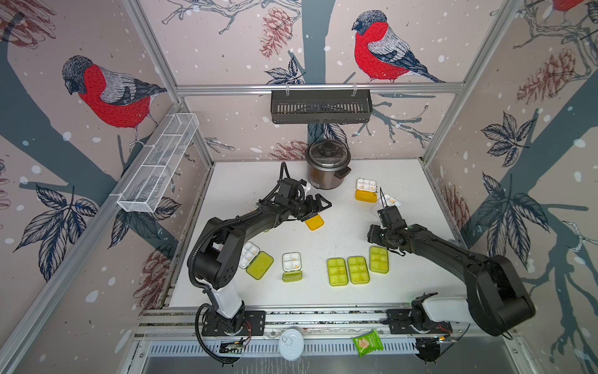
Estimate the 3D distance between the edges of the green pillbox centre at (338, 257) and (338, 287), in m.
0.10
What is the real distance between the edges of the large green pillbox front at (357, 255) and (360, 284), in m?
0.10
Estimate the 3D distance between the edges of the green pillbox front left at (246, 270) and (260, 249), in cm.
9.1
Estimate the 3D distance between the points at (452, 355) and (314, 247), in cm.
54.4
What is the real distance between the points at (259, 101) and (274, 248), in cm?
64.4
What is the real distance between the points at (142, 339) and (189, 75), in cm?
96.7
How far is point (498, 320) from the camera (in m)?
0.41
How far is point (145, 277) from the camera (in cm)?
79.3
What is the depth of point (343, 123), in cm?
111.7
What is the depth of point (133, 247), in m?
0.74
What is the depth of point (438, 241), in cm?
57.2
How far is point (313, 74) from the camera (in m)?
0.94
